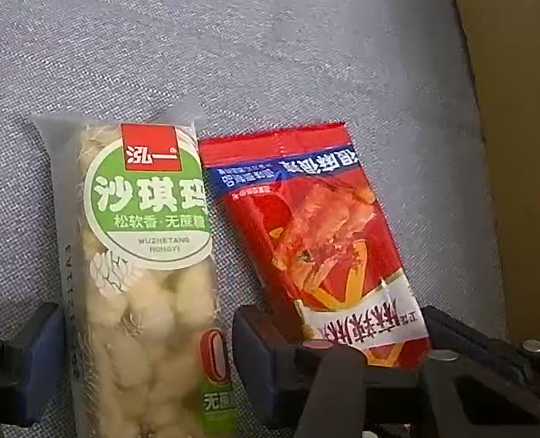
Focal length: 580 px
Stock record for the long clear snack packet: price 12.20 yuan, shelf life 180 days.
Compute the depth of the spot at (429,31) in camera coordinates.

29.6 centimeters.

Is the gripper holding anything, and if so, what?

It doesn't clearly seem to be holding anything, though its dark fingers are right beside the snack packets.

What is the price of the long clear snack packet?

12.20 yuan

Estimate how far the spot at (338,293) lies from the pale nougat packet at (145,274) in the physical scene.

5.9 centimeters.

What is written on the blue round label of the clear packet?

The round label is green and white, not blue; it has Chinese writing.

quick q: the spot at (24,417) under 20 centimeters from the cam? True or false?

True.

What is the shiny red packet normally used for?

Holding a snack

